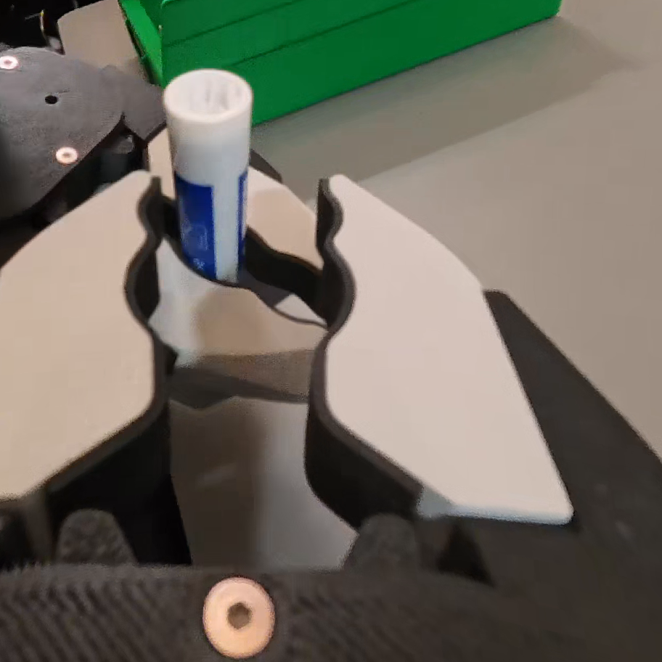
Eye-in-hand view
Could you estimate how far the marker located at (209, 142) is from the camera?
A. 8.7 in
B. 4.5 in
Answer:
B
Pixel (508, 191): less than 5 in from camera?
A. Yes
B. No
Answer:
B
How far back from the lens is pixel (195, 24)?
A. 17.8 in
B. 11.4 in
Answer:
B
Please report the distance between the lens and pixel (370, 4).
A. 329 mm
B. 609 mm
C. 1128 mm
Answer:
A
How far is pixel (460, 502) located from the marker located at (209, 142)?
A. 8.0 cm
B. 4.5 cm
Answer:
A
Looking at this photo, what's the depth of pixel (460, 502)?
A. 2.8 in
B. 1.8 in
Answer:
A
